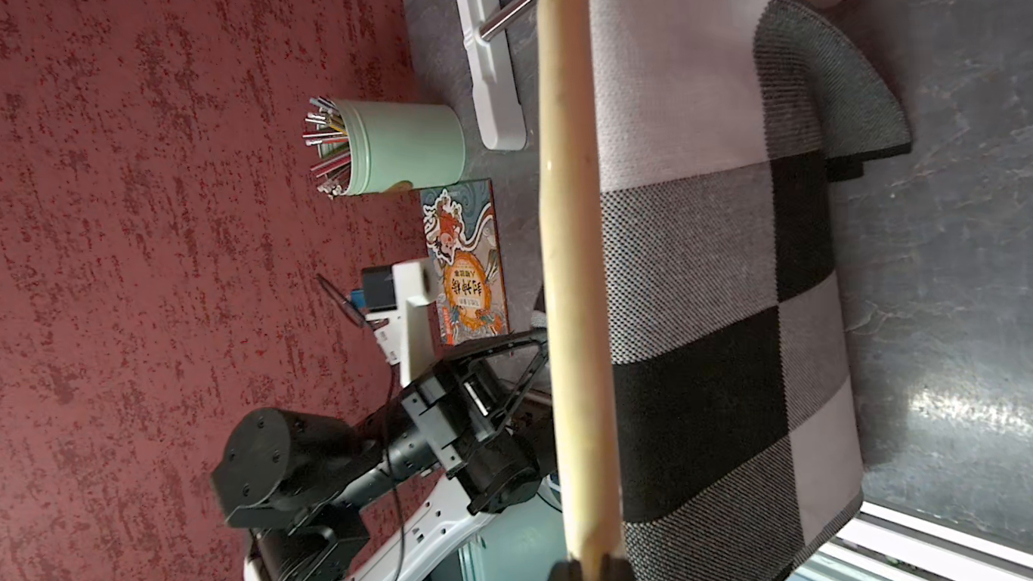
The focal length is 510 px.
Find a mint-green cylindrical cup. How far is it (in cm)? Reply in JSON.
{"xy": [405, 141], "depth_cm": 64.2}
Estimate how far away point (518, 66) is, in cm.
59.5
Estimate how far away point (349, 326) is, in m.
0.779
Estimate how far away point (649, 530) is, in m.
0.238
